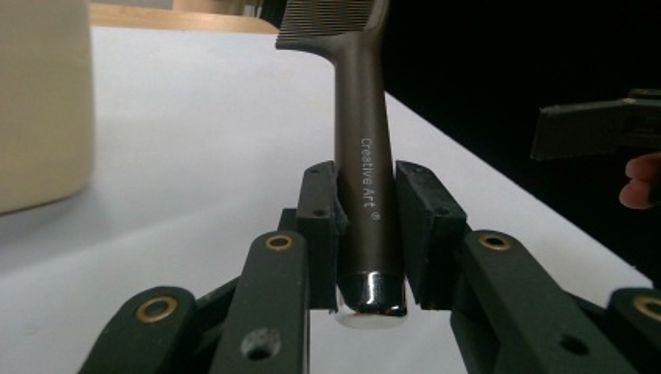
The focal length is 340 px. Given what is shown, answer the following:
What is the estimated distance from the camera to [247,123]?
0.897ft

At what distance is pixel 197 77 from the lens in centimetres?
29.7

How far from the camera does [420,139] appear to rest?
37.0 centimetres

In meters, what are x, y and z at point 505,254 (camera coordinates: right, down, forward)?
(0.034, 0.013, 0.065)

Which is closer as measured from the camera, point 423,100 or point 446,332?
point 446,332

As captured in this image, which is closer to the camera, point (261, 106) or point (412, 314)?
point (412, 314)

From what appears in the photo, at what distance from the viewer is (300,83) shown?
36.2 centimetres

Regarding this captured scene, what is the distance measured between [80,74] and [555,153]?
0.686ft

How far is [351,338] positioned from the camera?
0.555 feet

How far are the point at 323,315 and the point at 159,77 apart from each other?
0.232 metres

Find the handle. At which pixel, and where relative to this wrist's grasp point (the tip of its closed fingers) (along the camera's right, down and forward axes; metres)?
(362, 156), offset (-0.001, -0.010, -0.017)

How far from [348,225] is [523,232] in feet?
0.911

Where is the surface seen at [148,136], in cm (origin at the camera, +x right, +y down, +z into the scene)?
(-11.9, -3.3, 22.1)

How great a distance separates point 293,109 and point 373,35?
0.190 m

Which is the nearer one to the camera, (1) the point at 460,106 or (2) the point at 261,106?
(2) the point at 261,106

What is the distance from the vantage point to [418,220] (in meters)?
0.078

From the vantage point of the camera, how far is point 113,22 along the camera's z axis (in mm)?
356

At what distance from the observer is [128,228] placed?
0.550ft
